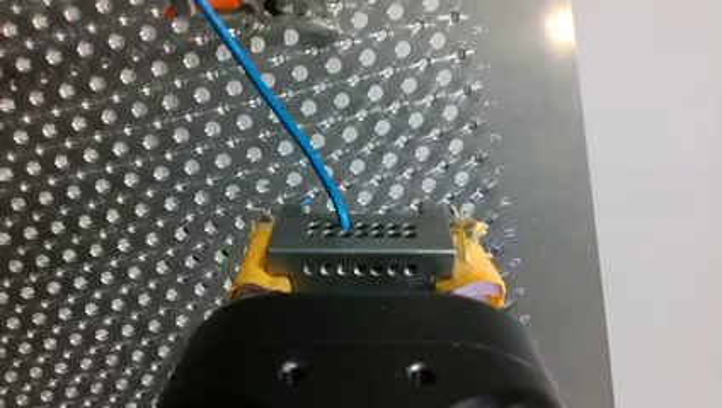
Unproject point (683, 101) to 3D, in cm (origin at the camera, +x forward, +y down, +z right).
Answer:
(29.7, -6.3, 18.9)

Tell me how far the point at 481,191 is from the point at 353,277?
0.682 feet

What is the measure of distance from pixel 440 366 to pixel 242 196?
0.863 ft

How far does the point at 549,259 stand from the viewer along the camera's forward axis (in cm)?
31.9

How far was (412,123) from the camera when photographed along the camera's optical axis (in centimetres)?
30.1

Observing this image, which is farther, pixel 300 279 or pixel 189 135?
pixel 189 135

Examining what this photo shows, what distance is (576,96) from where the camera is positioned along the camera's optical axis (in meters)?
0.29

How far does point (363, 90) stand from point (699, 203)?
21.7cm

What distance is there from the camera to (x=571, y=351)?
0.34 metres

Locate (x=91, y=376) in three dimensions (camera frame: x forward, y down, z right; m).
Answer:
(0.367, 0.120, -0.193)

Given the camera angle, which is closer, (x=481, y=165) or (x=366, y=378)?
(x=366, y=378)

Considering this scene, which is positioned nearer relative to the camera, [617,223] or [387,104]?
[387,104]

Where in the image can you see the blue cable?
[278, 107]

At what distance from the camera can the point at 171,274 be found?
34.0 centimetres

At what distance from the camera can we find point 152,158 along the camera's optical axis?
31.8cm

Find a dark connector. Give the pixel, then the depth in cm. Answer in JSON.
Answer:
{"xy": [358, 250], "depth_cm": 11.6}

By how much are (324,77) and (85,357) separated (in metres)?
0.26

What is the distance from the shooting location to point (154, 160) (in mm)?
318

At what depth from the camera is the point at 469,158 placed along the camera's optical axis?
305mm

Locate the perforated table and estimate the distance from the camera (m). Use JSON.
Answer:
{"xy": [103, 211], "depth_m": 0.330}
